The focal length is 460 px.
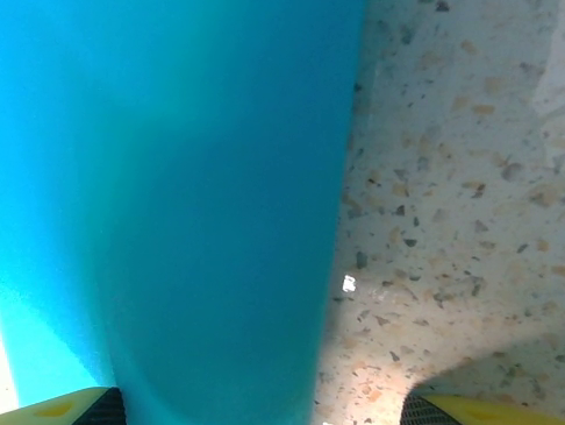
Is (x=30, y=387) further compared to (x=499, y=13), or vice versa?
(x=30, y=387)

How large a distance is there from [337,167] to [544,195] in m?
0.03

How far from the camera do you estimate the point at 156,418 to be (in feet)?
0.33

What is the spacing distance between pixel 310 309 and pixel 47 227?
57 mm

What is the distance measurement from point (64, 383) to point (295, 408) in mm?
62

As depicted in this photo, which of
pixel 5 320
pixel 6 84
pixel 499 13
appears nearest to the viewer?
pixel 499 13

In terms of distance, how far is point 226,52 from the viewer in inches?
2.71

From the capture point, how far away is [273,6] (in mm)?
65

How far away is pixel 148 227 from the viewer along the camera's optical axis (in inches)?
3.30

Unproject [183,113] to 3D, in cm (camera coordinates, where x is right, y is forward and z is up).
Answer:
(-1.6, 7.4, 1.6)

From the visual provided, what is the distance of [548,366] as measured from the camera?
78 millimetres

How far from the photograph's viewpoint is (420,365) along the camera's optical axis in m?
0.09

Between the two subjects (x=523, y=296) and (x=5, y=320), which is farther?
(x=5, y=320)

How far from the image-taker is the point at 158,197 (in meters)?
0.08

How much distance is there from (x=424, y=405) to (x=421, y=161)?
0.05m

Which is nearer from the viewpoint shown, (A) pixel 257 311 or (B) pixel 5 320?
(A) pixel 257 311

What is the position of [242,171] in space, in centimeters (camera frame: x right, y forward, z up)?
(-0.7, 7.5, 0.7)

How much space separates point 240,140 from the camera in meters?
0.07

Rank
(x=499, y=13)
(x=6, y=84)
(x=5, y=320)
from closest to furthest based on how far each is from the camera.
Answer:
(x=499, y=13) → (x=6, y=84) → (x=5, y=320)

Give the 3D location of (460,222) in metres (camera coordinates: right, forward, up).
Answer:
(0.028, 0.073, -0.002)

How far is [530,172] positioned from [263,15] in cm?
4.5

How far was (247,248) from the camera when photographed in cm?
8.0
